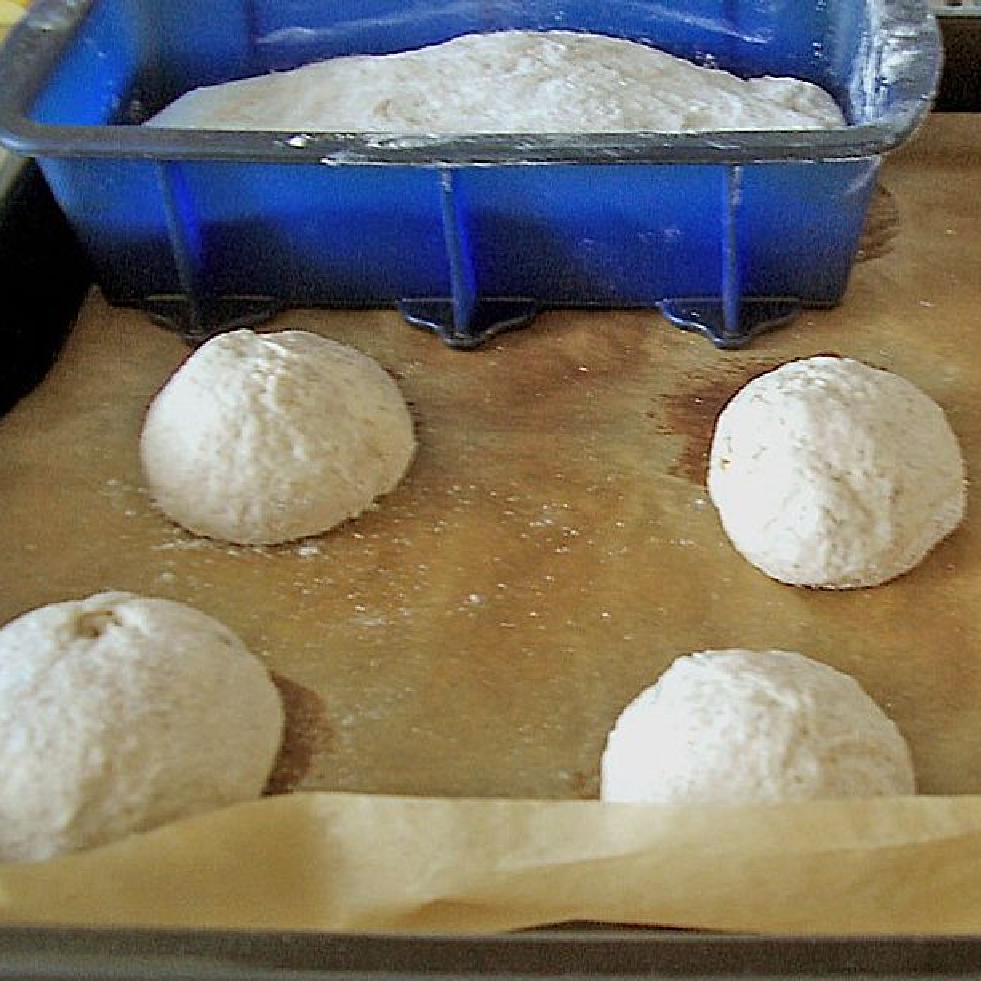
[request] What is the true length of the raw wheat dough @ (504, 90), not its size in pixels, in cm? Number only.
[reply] 21.4
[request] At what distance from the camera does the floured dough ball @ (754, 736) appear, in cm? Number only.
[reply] 53.8
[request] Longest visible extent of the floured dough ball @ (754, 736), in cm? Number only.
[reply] 7.4
